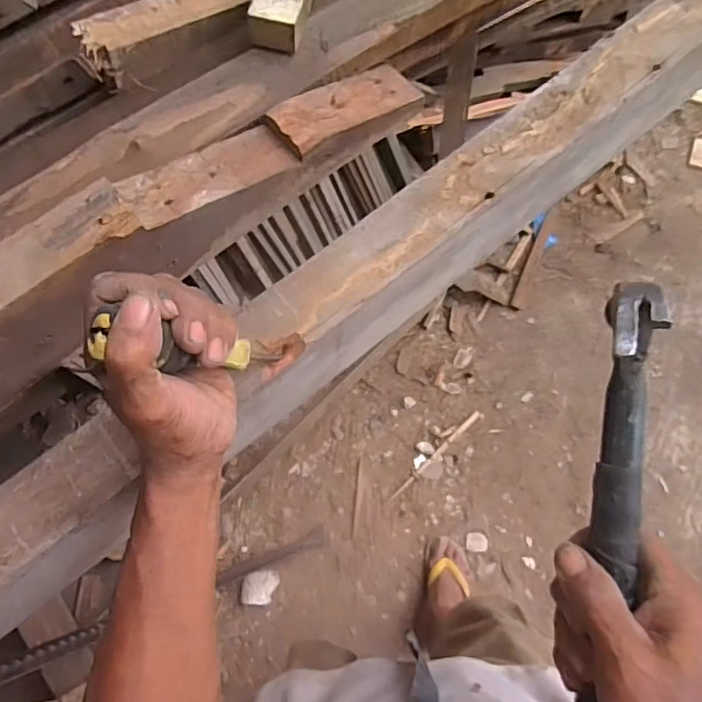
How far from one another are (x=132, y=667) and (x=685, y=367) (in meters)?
1.51

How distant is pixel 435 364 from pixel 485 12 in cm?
92.4

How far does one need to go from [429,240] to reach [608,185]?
1.43 meters

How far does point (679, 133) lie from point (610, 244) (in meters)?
0.41

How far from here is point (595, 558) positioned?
1.107ft

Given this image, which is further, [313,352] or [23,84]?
[23,84]

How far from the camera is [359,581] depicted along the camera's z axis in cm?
124.0

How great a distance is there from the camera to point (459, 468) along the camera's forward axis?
136.7 cm

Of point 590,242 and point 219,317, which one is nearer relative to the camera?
point 219,317

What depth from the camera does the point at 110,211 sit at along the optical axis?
0.44m

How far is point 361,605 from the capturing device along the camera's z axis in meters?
1.22

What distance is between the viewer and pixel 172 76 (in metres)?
0.57

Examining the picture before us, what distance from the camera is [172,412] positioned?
29.6cm

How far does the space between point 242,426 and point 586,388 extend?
4.036 ft

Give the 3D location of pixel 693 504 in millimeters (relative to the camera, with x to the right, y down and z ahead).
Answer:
(772, 352, 1349)

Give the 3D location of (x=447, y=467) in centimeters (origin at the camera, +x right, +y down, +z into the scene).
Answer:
(22.4, 28.0, 136.5)

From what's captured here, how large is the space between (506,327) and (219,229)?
1.11m

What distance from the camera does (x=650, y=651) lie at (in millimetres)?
300

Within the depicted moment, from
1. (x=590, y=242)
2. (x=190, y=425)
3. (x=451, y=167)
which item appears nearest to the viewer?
(x=190, y=425)

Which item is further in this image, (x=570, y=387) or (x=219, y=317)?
(x=570, y=387)

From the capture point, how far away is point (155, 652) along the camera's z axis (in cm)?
32.0

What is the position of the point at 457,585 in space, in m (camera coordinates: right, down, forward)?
(0.221, 0.498, 1.207)

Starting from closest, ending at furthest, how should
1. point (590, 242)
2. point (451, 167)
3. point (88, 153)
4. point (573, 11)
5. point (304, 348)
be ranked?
point (304, 348), point (451, 167), point (88, 153), point (573, 11), point (590, 242)
